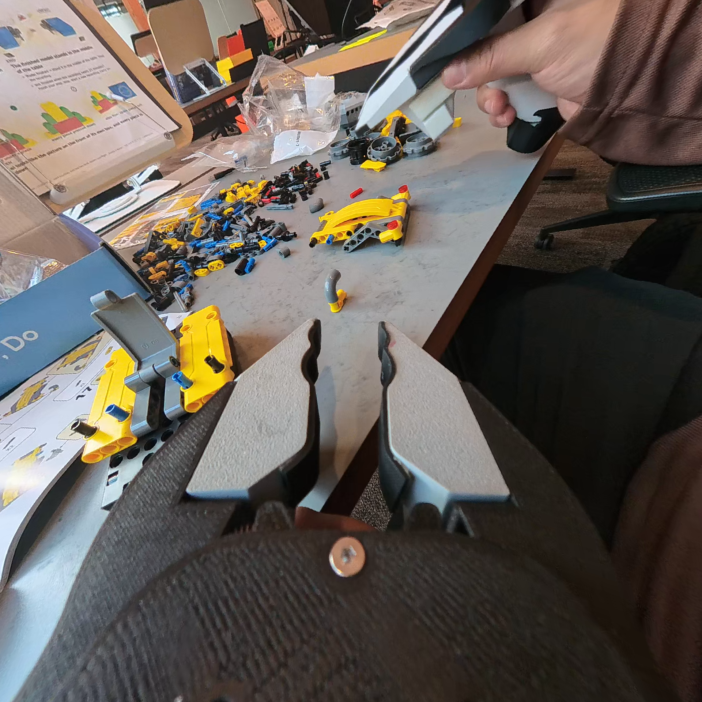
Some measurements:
Looking at this photo, would you say point (x=671, y=204) is nearer to the camera than point (x=409, y=502)?

No

What is the depth value of point (x=621, y=101)?

194 mm

Let me know the depth of point (x=662, y=340).

213 mm

Tell me which of point (x=405, y=183) and point (x=512, y=377) sits nearer to the lens.

Point (x=512, y=377)

What is the distance between the camera and point (x=547, y=49)?

183 mm

Any idea how far point (x=405, y=183) is from point (x=547, y=49)?

138 mm

